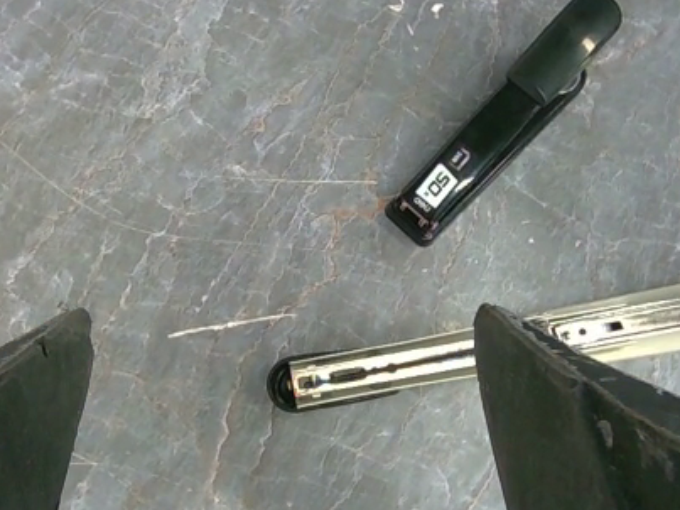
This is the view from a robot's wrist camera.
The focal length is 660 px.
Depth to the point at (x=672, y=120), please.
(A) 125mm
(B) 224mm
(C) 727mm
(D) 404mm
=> (D) 404mm
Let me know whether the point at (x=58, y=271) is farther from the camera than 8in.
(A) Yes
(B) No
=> (A) Yes
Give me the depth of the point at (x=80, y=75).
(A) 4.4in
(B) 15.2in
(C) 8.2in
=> (B) 15.2in
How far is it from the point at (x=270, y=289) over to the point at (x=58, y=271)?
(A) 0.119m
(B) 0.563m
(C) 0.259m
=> (A) 0.119m
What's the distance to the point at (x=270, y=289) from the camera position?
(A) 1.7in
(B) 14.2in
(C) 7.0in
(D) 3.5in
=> (B) 14.2in
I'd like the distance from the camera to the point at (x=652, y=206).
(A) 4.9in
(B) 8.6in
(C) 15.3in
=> (C) 15.3in
